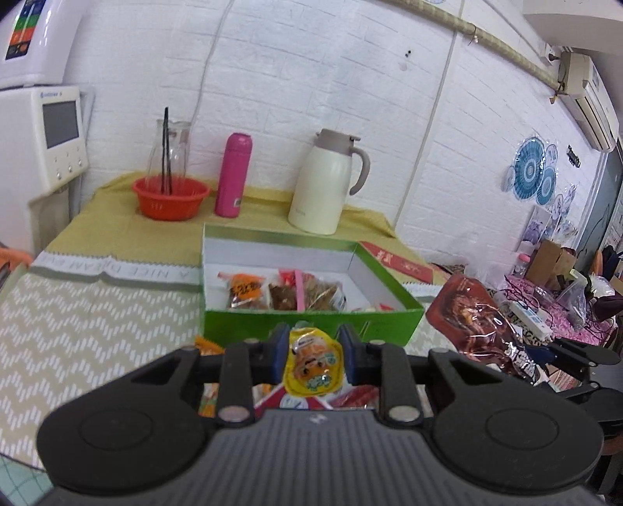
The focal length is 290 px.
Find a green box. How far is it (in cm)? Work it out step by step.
Location: (230, 250)
Opposite edges: (203, 285), (402, 285)
Size in the image = 402 - 203 = 199 px
Actual size: about 29.7 cm
Distance from the camera = focal length * actual size / size in the image = 290 * 29.7 / 199 = 43.3 cm
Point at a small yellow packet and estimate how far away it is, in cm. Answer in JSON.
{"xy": [314, 366], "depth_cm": 12.6}
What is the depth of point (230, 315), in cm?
26.3
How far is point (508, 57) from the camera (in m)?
0.739
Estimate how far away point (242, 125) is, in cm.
65.9
